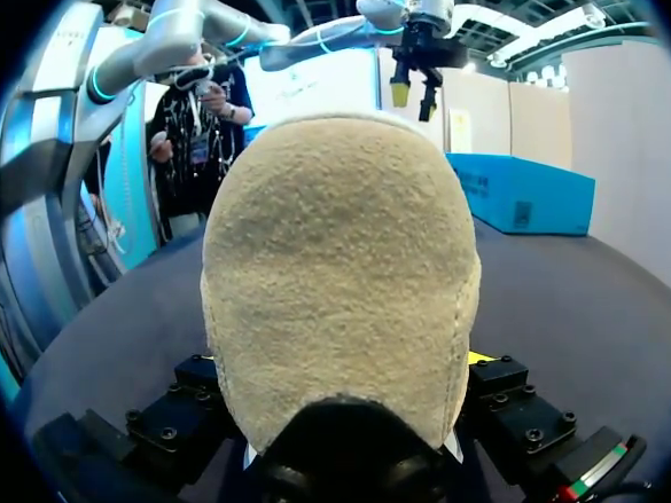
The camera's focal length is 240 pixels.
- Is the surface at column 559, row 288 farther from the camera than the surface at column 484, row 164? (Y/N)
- N.
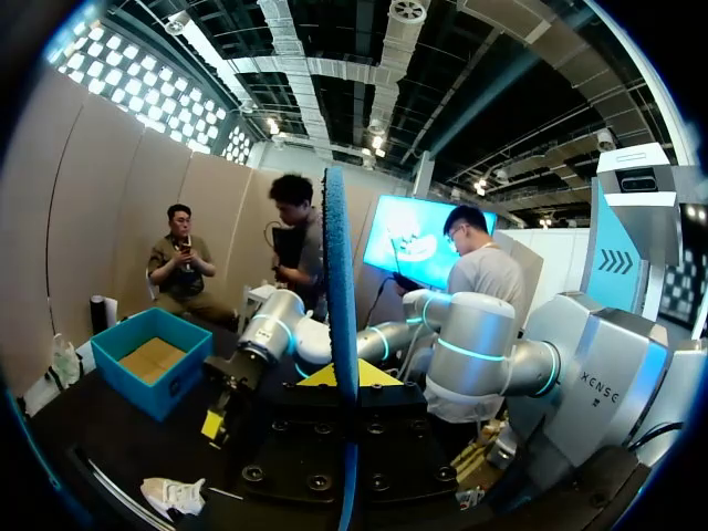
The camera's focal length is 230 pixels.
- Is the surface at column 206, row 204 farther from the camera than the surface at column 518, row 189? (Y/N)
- N.
